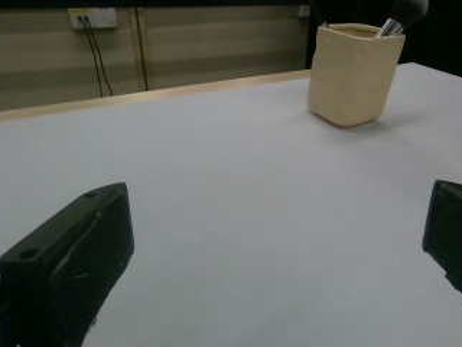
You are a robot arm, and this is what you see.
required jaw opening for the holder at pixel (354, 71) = 9.3 cm
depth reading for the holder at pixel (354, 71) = 35.2 cm
